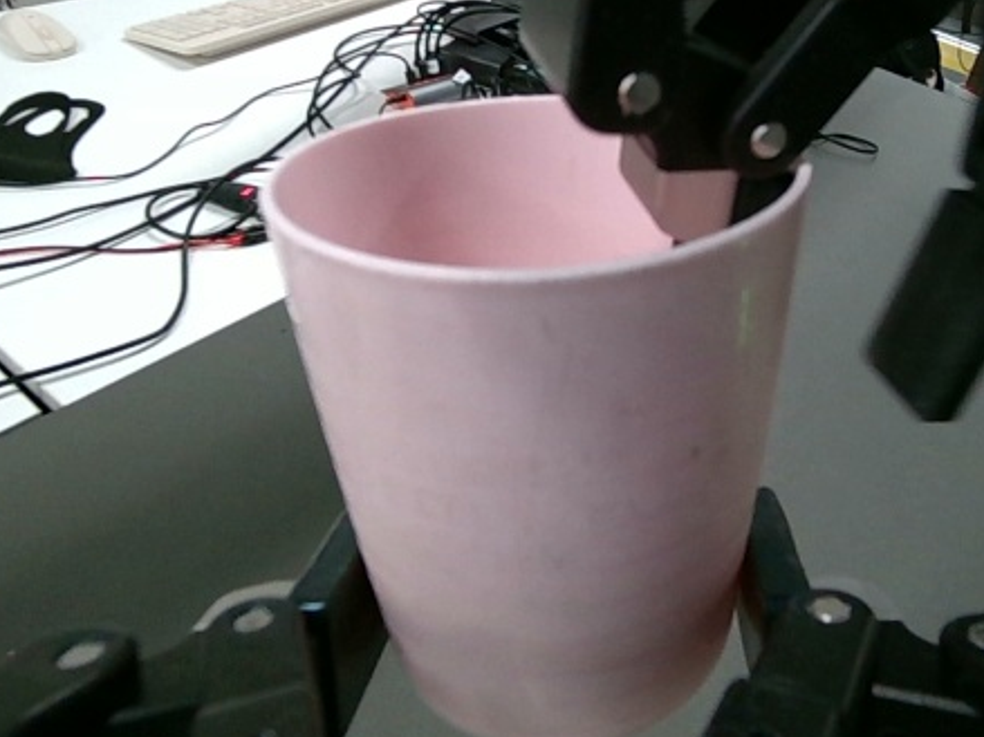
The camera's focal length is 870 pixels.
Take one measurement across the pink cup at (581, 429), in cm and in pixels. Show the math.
True size ≈ 5.8 cm
Endpoints: (312, 387), (761, 458)
Apparent size = √((761 - 312)² + (458 - 387)²) = 455 px
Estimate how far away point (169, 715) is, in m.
0.103
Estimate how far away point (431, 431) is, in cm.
9.3
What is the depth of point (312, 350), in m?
0.099
